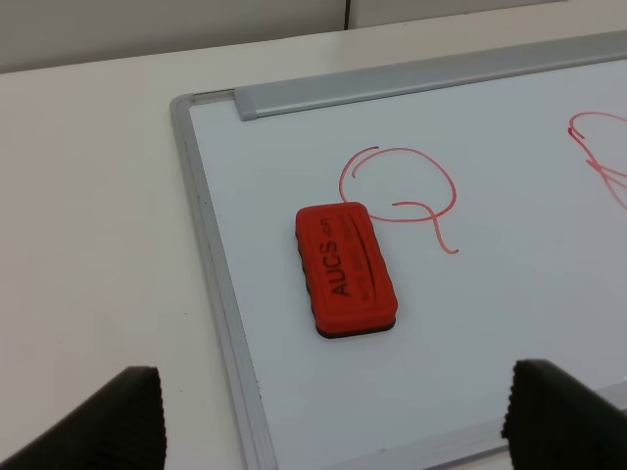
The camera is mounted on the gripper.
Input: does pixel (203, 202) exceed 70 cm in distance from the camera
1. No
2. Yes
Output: 1.
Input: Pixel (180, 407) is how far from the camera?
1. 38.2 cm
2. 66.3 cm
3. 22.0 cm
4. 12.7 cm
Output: 1.
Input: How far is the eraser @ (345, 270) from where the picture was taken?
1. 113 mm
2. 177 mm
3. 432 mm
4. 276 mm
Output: 3.
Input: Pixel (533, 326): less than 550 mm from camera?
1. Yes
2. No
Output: 1.
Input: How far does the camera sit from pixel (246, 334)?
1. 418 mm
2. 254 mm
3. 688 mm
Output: 1.
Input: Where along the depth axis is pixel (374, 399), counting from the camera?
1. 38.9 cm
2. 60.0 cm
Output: 1.
